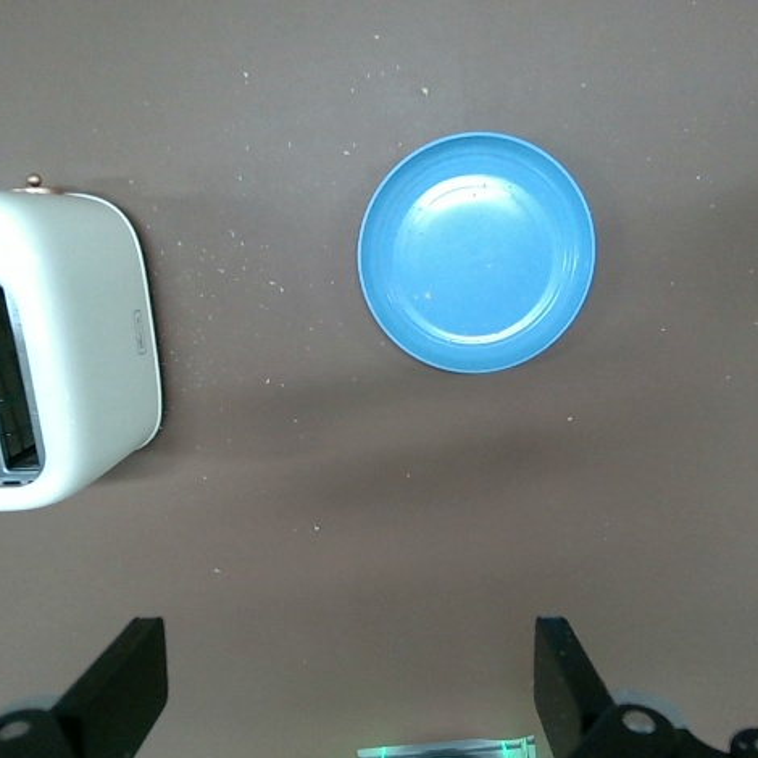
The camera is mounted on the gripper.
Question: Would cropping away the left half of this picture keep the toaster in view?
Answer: No.

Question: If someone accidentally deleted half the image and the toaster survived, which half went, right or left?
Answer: Right.

